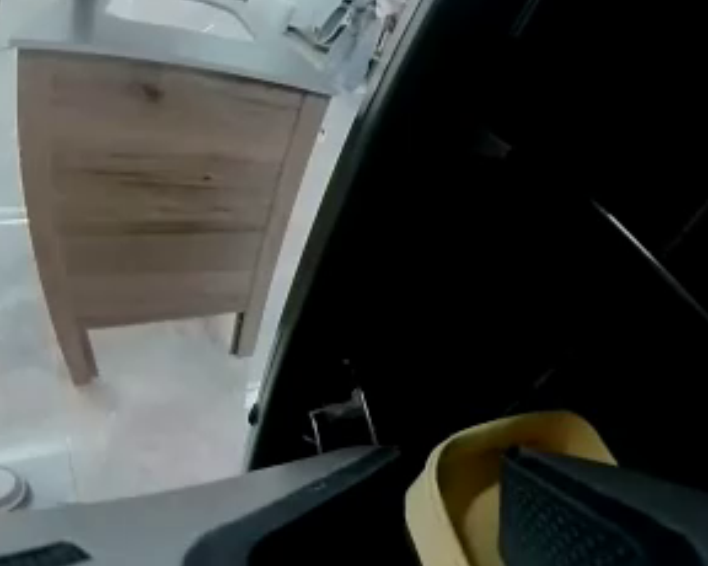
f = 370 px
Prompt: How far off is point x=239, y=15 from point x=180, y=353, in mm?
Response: The estimated distance from point x=239, y=15 to point x=180, y=353 is 932 millimetres.

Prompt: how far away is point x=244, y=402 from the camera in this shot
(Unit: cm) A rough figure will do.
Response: Measured from the camera, point x=244, y=402 is 103 centimetres away.

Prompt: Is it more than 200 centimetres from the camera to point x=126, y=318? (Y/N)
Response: N

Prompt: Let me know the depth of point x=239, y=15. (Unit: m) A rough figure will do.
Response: Relative to the camera, point x=239, y=15 sits at a depth of 0.90 metres.

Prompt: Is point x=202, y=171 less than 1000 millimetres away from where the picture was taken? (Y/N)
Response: Y

